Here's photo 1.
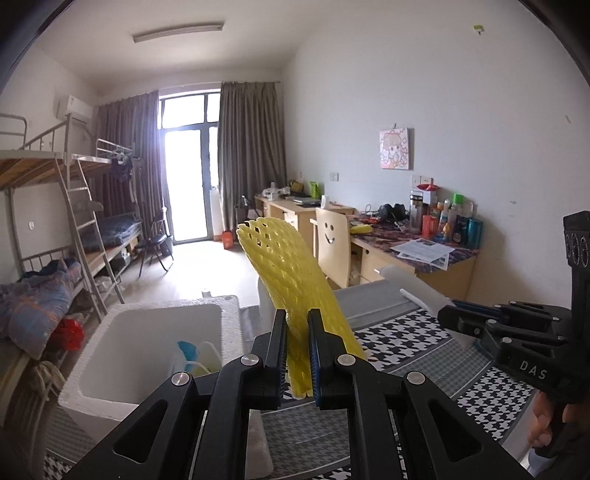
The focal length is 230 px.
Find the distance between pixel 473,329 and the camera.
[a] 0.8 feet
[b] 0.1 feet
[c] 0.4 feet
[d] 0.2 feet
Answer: [c]
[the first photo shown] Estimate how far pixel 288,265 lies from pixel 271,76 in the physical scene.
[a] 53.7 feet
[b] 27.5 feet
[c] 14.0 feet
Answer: [c]
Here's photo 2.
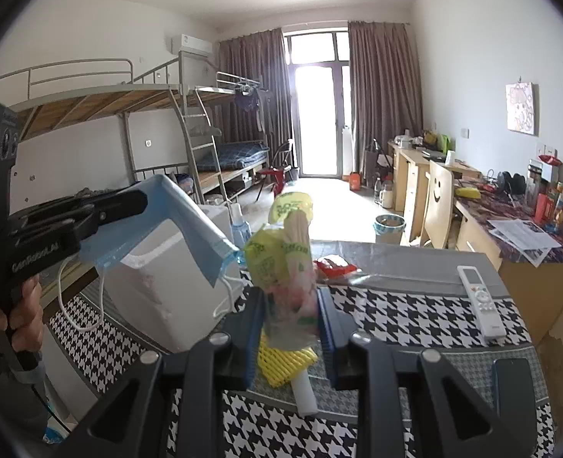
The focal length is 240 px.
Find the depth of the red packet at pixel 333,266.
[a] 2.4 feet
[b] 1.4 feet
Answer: [b]
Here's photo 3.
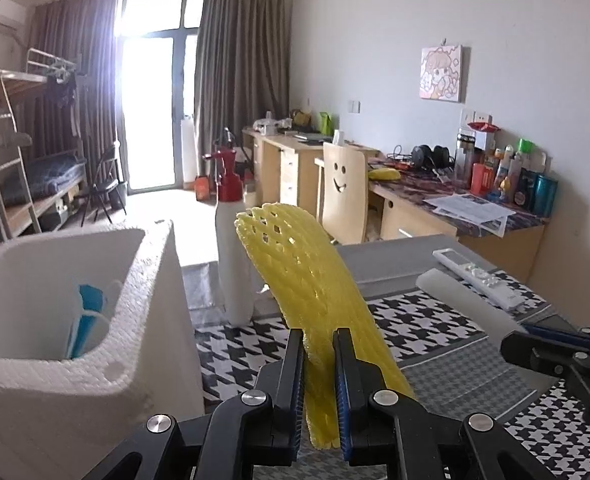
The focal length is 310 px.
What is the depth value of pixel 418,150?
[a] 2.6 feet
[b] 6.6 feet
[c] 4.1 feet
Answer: [c]
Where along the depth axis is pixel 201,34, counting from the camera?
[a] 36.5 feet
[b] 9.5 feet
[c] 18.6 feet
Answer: [b]
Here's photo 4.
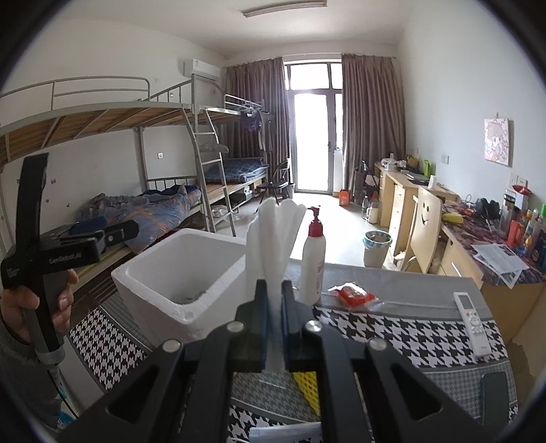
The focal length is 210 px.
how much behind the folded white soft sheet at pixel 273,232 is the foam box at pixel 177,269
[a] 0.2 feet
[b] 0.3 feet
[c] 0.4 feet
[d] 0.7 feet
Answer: [d]
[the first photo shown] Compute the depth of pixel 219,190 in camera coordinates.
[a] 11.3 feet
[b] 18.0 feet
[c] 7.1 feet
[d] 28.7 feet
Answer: [a]
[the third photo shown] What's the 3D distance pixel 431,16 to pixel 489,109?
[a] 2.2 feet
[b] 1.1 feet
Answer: [a]
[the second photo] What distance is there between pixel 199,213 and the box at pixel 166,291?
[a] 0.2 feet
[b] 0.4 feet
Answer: [b]
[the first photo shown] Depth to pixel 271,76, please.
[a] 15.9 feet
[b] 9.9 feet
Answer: [b]
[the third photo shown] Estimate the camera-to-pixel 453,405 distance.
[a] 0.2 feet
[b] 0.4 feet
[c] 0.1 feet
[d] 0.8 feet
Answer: [d]
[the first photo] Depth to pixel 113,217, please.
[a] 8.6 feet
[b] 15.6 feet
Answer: [a]
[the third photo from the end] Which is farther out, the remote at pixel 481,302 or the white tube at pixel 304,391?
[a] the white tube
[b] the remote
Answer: [b]
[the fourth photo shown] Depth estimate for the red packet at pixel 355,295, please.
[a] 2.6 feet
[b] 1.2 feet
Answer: [b]
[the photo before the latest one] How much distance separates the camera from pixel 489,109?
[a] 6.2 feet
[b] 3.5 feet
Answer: [b]
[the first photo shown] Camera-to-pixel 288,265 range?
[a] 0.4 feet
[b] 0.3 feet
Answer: [a]
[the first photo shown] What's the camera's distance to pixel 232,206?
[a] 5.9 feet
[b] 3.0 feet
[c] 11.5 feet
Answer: [c]
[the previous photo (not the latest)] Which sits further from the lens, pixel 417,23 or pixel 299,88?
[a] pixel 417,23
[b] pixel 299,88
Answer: [b]
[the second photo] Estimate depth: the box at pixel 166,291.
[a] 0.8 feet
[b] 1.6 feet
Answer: [a]
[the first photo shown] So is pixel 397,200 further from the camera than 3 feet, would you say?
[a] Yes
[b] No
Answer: [a]
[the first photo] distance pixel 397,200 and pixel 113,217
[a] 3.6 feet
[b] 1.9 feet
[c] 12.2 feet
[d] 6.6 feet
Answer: [c]
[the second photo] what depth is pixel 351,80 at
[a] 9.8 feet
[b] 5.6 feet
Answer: [a]
